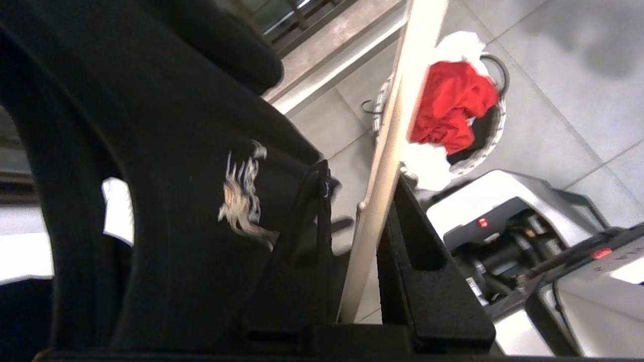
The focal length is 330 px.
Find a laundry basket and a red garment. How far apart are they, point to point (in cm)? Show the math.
Laundry basket: pixel (488, 126), depth ≈ 93.8 cm
Red garment: pixel (459, 93), depth ≈ 84.1 cm
Difference across the image ≈ 14.1 cm
Depth difference = 93.8 − 84.1 = 9.7 cm
Straight-line distance = √(difference across the image² + depth difference²) = √(14.1² + 9.7²) = 17.1 cm
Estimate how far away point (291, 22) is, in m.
1.028
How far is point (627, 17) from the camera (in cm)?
113.6
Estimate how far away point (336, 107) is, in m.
1.328
